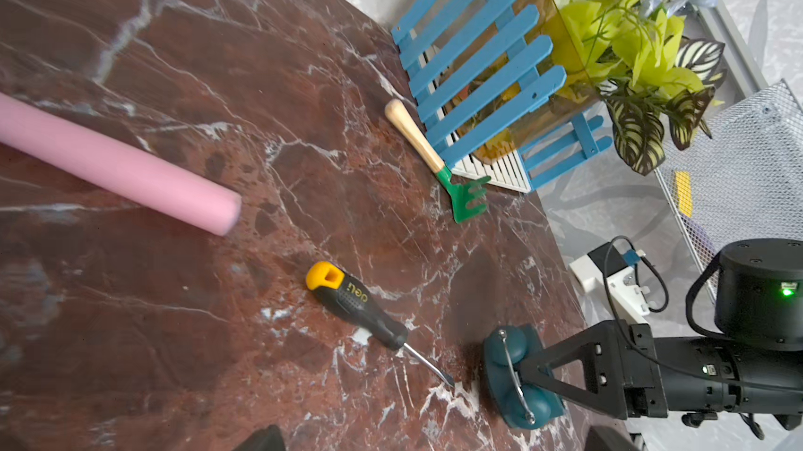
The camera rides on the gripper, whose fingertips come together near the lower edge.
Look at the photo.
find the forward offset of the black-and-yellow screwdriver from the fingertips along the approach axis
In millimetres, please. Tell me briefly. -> Roughly 118 mm.
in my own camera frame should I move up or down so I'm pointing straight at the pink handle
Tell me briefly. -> Up, in its own frame.
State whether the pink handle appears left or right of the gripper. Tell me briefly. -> Should be left.
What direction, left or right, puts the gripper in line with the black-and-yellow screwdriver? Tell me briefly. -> I'm going with left.
